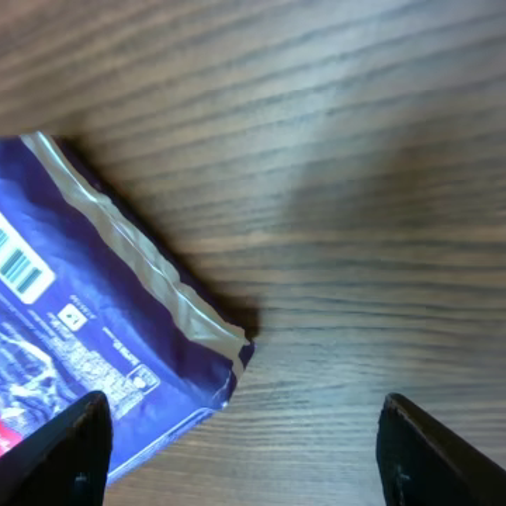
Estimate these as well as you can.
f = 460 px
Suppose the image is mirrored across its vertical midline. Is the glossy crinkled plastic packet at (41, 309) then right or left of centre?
right

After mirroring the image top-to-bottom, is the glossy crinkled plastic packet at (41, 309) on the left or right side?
left

